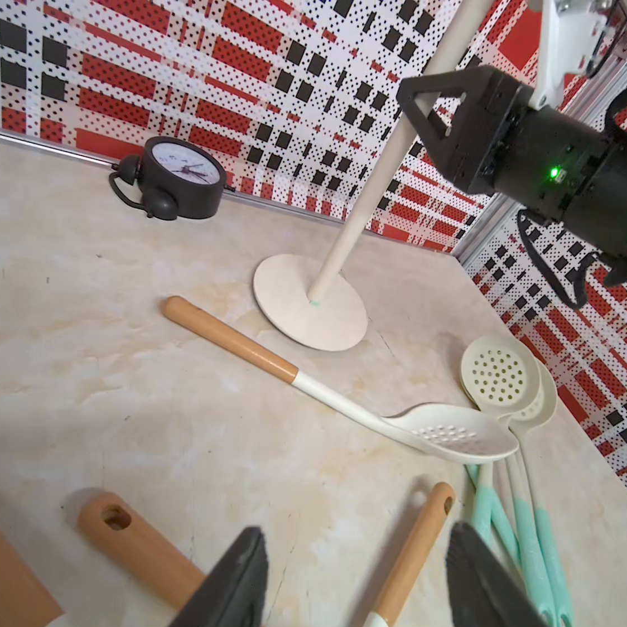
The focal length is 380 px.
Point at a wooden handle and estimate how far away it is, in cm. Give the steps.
Position in the image: (183, 312)
Edge pixels: (166, 302), (296, 374)
Size in pixels = sqrt((296 - 166)^2 + (374 - 302)^2) = 149 px
Real size ≈ 12.5 cm
Distance = focal length * real size / size in pixels = 380 * 12.5 / 149 = 31.9 cm
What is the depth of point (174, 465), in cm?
25.5
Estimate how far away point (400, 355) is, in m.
0.473
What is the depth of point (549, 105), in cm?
25.1
